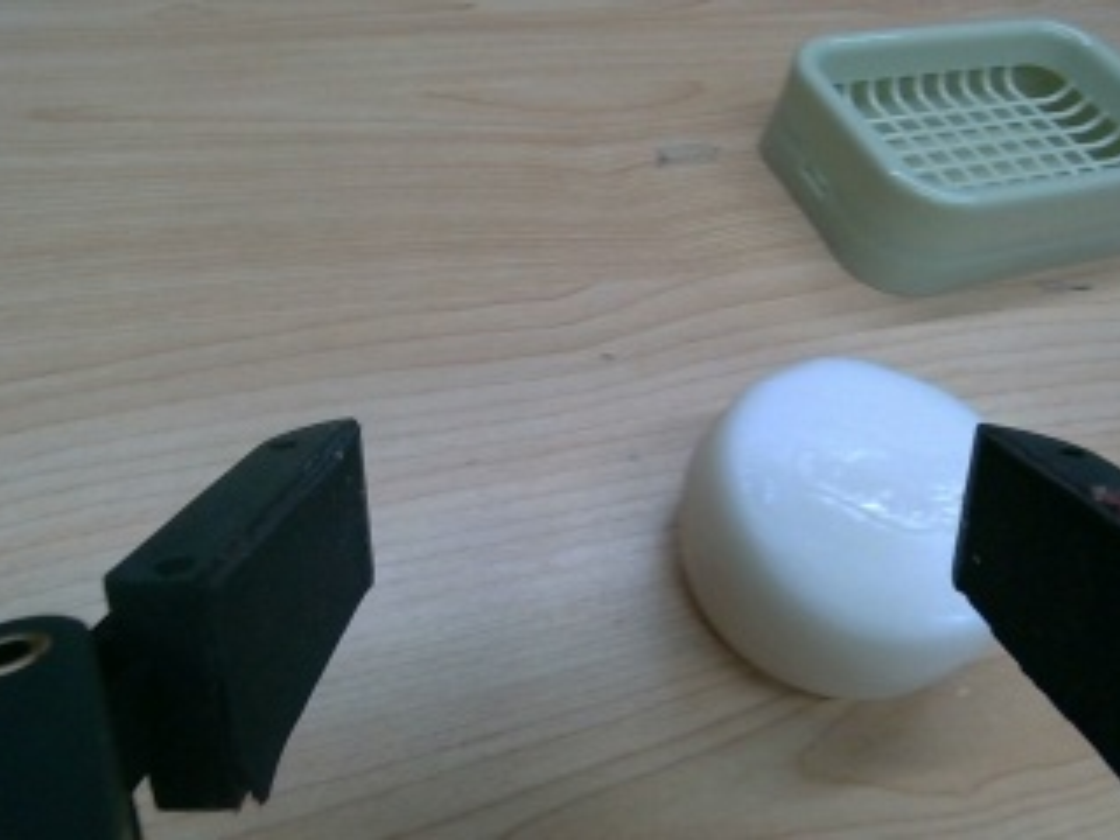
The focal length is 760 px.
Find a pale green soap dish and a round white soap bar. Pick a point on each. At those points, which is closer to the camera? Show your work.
Pale green soap dish: at (985, 148), depth: about 24.4 cm
Round white soap bar: at (834, 516), depth: about 13.3 cm
Depths: 13.3 < 24.4
Closer to the camera: round white soap bar
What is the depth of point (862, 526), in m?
0.133
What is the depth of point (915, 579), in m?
0.130
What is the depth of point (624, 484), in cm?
17.7
